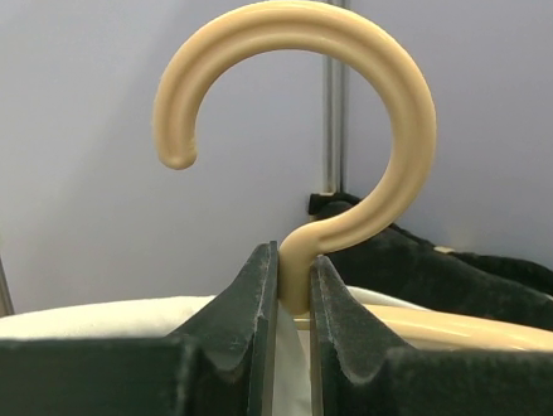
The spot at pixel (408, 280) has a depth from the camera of 25 inches.
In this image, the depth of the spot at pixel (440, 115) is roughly 28 inches.
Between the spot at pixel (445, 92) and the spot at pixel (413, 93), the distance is 25 inches.
